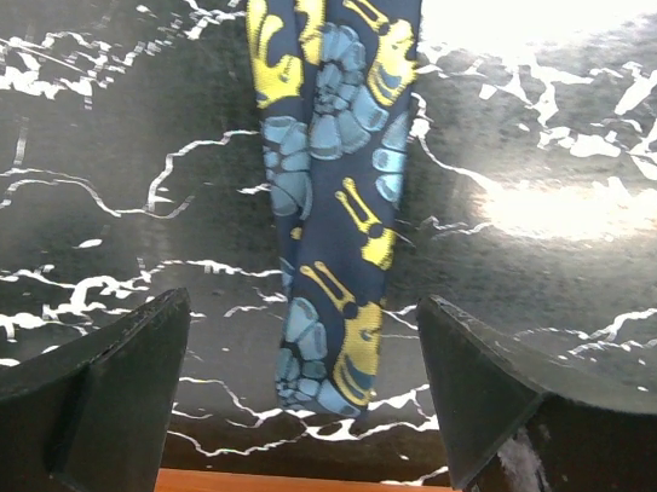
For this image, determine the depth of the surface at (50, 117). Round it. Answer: 19 centimetres
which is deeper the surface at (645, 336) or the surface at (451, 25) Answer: the surface at (645, 336)
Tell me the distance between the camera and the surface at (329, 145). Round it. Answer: 16 centimetres
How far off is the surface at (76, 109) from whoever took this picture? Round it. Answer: 19 centimetres
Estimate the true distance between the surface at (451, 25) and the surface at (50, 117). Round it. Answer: 16 centimetres
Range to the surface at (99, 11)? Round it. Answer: 17 centimetres
